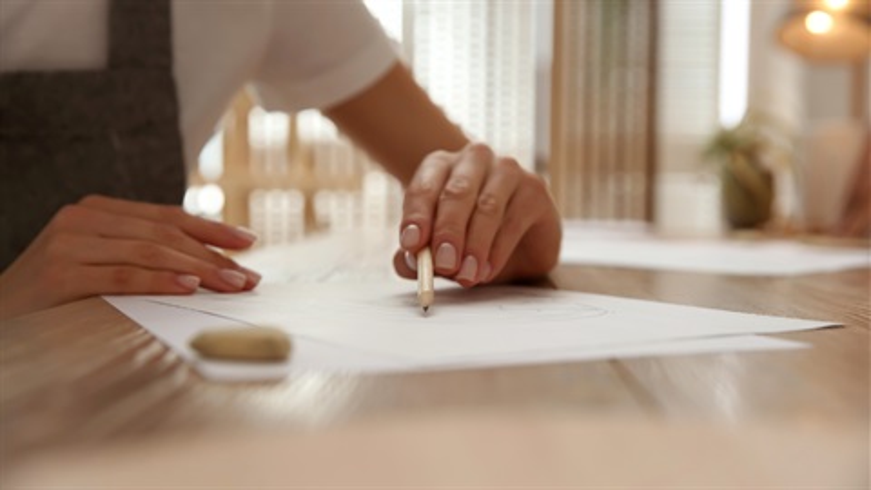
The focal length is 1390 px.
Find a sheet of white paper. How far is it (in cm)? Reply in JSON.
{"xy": [441, 331], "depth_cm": 74.6}
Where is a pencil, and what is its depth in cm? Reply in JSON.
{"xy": [425, 280], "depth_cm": 85.3}
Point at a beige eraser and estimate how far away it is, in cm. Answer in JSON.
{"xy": [244, 343], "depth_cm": 64.6}
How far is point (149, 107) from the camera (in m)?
1.197
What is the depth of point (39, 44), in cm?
118.1
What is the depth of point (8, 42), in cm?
117.5
